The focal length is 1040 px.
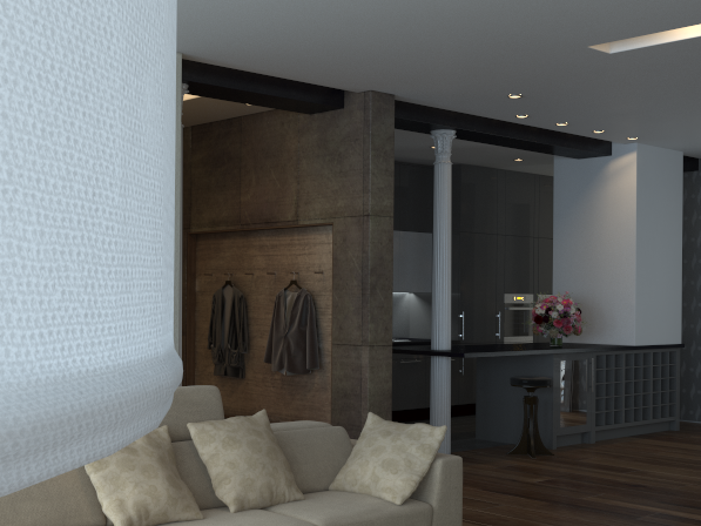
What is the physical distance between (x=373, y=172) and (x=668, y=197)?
447 centimetres

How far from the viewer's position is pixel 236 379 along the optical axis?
9337 millimetres

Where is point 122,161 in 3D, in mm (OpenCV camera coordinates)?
(-47, -21, 215)

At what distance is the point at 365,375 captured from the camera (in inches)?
317

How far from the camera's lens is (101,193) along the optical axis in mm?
202

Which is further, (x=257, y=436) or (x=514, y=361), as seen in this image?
(x=514, y=361)

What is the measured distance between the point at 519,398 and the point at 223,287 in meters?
3.05

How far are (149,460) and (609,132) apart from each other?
6867 mm

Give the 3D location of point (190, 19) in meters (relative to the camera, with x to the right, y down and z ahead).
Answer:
(-0.93, -1.41, 6.03)

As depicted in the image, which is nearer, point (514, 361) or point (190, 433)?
point (190, 433)

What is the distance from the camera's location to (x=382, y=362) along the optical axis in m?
8.14

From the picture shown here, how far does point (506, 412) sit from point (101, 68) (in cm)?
1022

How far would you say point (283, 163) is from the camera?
8801 mm

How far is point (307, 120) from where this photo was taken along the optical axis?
8608mm

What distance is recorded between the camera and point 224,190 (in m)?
9.37

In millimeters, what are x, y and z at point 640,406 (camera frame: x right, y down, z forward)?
(2977, 1485, 10919)

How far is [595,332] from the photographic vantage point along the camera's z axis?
36.4ft

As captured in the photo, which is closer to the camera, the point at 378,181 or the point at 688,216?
the point at 378,181

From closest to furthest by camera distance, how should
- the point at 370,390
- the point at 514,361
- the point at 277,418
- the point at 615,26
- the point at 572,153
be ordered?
the point at 615,26 → the point at 370,390 → the point at 277,418 → the point at 514,361 → the point at 572,153

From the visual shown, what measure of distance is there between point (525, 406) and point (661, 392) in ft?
8.53

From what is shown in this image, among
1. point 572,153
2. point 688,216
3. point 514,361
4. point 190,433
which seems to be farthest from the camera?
point 688,216

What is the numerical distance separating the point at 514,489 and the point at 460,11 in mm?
3606

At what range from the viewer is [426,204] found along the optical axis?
12.6 meters
